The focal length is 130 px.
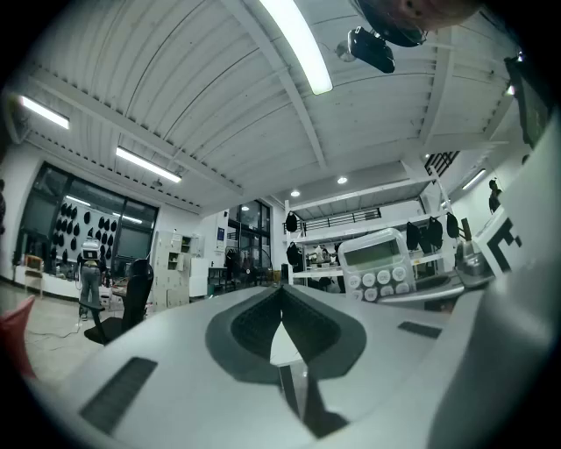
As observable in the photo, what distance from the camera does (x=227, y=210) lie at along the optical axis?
4.851 m

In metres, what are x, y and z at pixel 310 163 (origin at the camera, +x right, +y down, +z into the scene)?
(0.563, -1.101, 2.315)

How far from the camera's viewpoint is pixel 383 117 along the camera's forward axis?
49.76 inches

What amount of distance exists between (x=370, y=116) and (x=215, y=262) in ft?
16.627

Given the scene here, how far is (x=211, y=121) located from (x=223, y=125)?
0.175m

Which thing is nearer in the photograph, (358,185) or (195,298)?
(195,298)

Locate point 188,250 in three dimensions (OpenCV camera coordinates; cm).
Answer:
(-242.3, 74.2, 305.3)

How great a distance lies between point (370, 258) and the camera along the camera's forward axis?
0.148m

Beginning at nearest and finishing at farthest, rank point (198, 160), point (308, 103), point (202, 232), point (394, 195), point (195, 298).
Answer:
point (308, 103) < point (394, 195) < point (198, 160) < point (195, 298) < point (202, 232)

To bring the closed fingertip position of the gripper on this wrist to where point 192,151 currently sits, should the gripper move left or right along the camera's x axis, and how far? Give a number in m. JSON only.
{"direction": "left", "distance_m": 1.456}

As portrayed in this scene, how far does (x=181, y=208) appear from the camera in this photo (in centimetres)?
326.3

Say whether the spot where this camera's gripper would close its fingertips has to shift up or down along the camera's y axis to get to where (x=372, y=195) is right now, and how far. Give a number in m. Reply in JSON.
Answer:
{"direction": "up", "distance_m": 0.387}

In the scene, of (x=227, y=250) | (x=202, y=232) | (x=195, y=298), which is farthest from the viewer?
(x=227, y=250)

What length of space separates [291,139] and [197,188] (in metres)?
2.461

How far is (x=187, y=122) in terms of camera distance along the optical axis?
1294mm

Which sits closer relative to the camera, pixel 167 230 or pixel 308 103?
pixel 308 103

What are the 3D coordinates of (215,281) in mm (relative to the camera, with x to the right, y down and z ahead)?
(-2034, 1859, 3669)

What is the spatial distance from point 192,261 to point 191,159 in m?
2.463

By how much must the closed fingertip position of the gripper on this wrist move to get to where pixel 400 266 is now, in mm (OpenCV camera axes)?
(135, -1, 12)

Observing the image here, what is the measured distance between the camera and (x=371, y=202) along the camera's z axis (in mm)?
1611

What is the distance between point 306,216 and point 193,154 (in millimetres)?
2153

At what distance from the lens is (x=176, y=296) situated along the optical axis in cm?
239.4

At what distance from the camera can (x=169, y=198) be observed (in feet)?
9.650

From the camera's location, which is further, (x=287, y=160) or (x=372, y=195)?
(x=287, y=160)

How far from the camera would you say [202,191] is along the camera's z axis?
2990 mm

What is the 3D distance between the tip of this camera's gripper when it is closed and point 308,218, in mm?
2083
